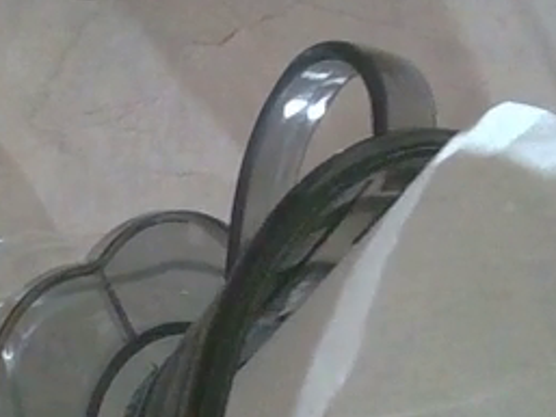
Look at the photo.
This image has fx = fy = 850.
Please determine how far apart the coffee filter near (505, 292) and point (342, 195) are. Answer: 0.044 m
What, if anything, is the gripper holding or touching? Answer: No part of the gripper is visible in the photo, so it cannot be determined whether it is holding or touching anything.
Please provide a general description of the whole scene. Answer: The photo is a close view of a transparent, smoky grey vessel with a looped handle and a scalloped base, resembling a coffee dripper. A pale, thin, paper-like sheet with a white edge band, resembling a coffee filter, covers the lower right of the view. The background is a pale, pinkish-beige surface with faint, vein-like markings.
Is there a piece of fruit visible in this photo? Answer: No, there is no fruit visible in this photo.
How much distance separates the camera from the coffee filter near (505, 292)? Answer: 0.150 m
